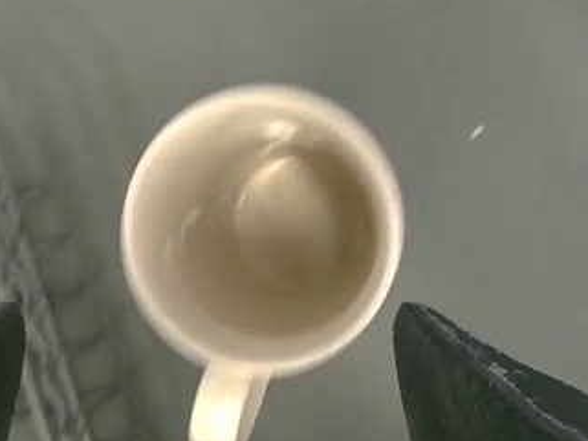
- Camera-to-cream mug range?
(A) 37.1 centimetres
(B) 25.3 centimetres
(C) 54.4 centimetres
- A
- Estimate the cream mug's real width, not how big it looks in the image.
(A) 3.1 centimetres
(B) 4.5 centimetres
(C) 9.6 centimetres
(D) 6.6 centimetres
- C
